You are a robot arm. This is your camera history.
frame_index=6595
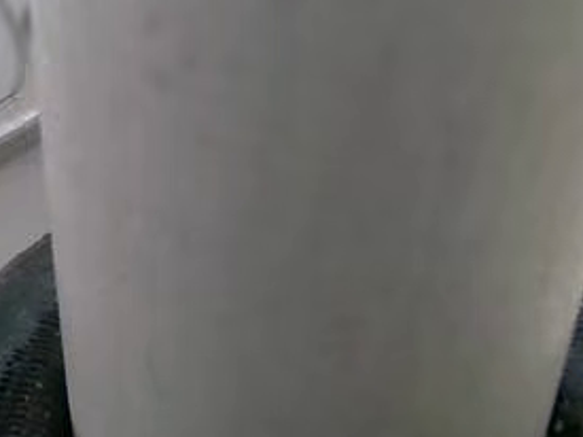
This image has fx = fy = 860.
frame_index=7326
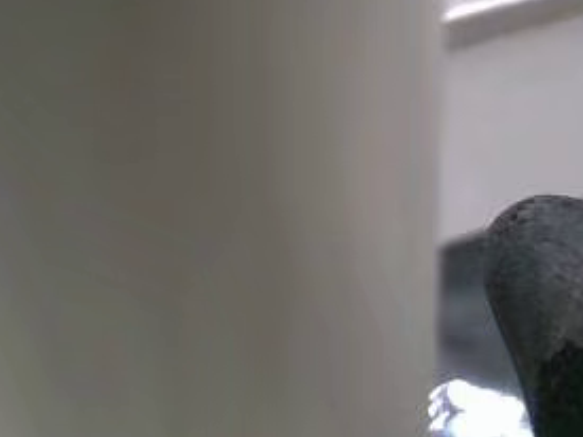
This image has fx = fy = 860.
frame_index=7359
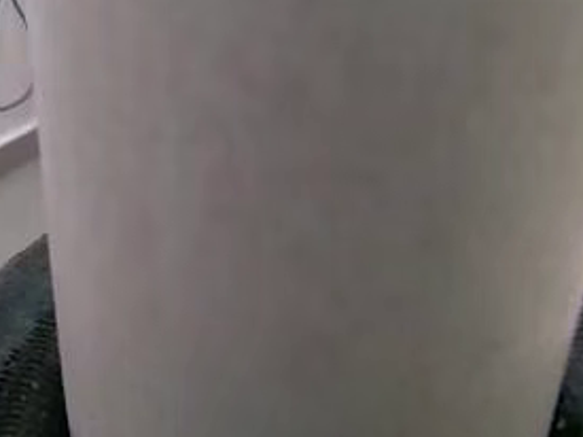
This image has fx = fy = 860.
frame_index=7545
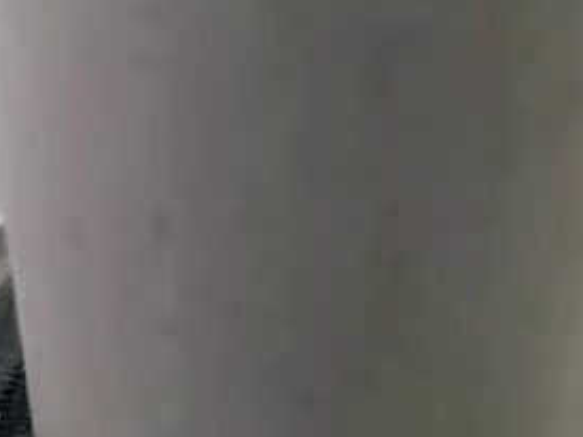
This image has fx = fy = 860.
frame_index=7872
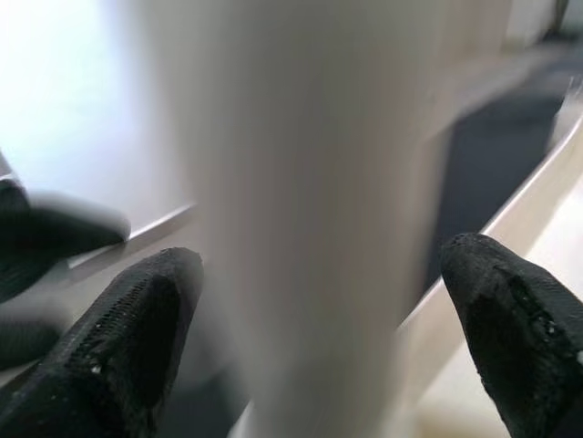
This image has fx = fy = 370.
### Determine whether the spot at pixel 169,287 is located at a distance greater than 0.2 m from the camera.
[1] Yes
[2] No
[2]

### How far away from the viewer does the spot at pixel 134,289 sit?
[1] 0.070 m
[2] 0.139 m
[1]

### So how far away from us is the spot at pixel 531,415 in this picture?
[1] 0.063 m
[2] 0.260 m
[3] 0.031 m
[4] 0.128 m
[1]

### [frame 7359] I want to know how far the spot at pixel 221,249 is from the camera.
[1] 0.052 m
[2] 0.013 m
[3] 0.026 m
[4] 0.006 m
[1]

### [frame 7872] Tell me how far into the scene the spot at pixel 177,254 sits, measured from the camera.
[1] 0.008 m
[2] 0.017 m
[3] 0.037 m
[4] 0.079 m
[4]

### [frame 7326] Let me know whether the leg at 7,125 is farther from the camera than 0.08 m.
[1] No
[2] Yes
[1]

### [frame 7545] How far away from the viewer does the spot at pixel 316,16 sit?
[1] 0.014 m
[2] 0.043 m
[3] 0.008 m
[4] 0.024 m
[2]

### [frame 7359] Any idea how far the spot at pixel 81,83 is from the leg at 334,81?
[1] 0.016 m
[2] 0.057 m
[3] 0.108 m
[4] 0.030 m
[1]

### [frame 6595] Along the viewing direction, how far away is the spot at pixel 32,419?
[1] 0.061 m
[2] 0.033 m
[1]

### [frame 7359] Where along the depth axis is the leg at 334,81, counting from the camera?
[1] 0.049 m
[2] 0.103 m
[1]

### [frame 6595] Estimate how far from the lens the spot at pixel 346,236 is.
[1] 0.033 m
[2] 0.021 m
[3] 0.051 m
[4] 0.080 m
[3]

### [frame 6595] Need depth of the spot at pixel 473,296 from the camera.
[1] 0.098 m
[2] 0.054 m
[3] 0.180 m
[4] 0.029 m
[2]

